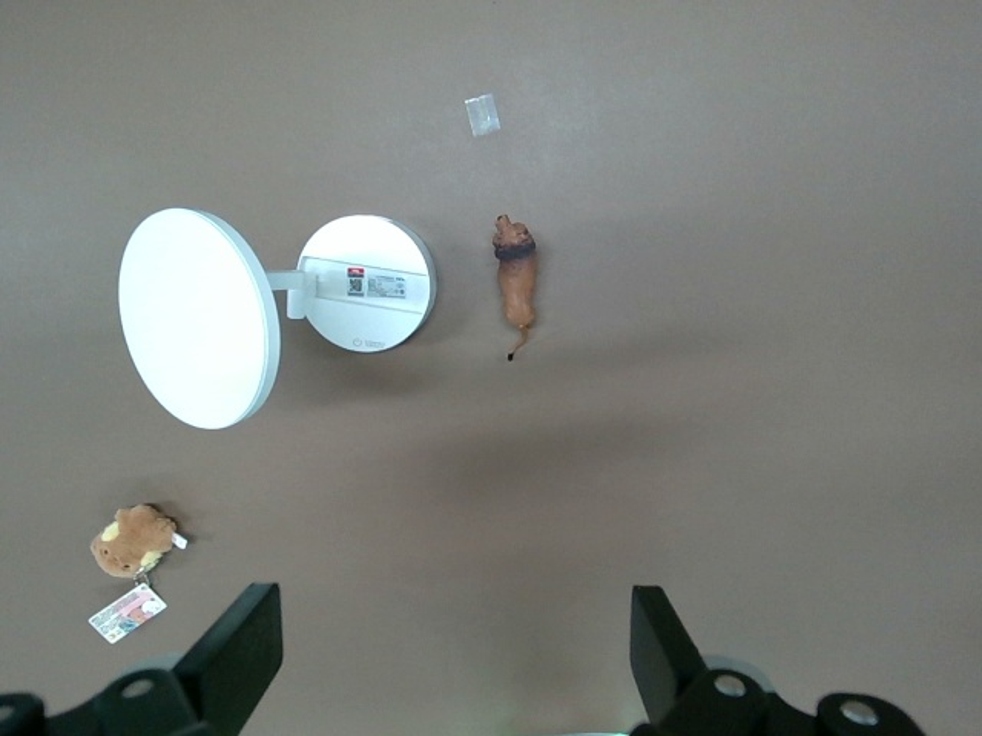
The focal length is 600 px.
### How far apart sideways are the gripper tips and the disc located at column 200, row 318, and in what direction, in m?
That's 0.146 metres left.

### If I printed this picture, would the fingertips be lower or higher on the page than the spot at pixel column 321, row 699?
In the picture, the fingertips appear higher than the spot at pixel column 321, row 699.

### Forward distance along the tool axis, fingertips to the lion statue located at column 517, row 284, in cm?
33.1 centimetres or so.

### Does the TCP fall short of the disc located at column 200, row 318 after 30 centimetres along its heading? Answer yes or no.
No

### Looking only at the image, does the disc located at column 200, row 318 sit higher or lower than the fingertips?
In the image, the disc located at column 200, row 318 appears higher than the fingertips.

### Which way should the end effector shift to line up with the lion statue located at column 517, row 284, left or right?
Hmm, right.

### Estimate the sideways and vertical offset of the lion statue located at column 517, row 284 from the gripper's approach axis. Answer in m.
Go 0.028 metres right and 0.107 metres up.

